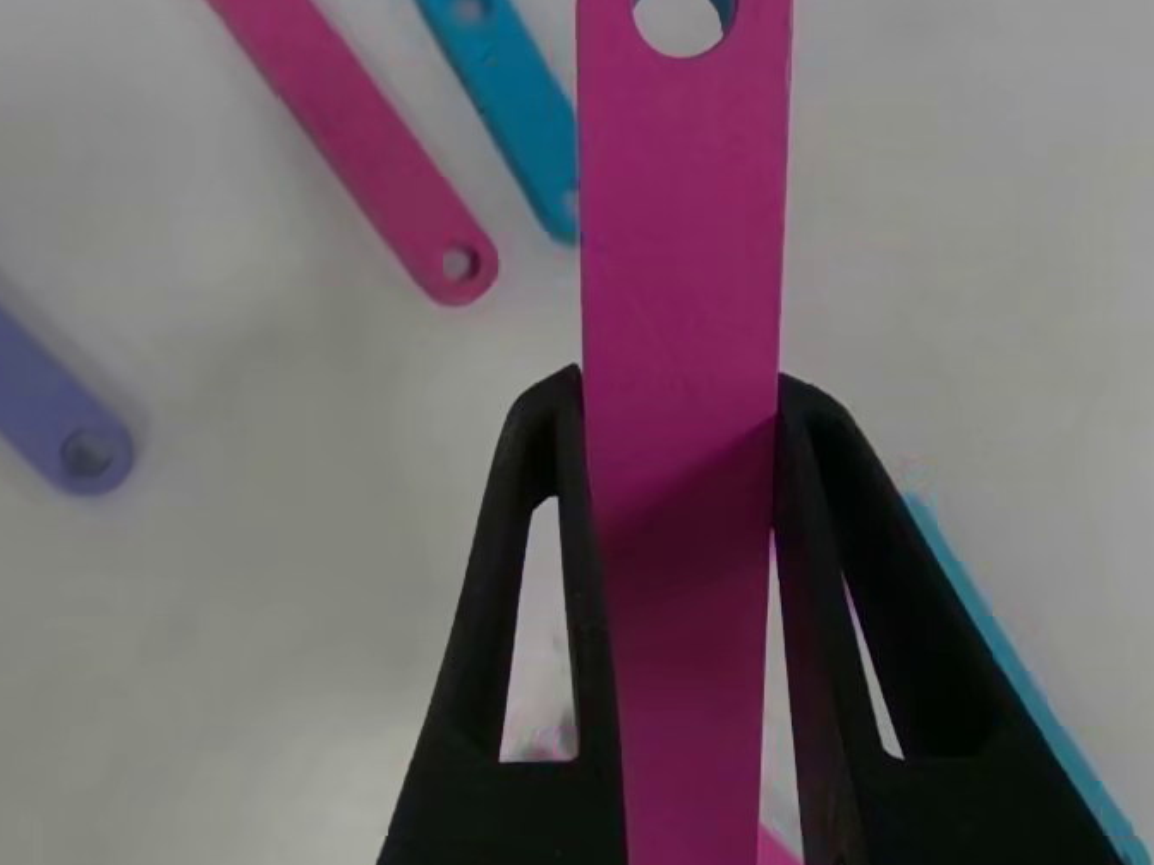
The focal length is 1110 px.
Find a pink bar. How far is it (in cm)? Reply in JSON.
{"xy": [680, 115], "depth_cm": 10.8}
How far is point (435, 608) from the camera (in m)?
0.24
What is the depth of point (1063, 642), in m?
0.29
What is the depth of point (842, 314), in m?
0.28
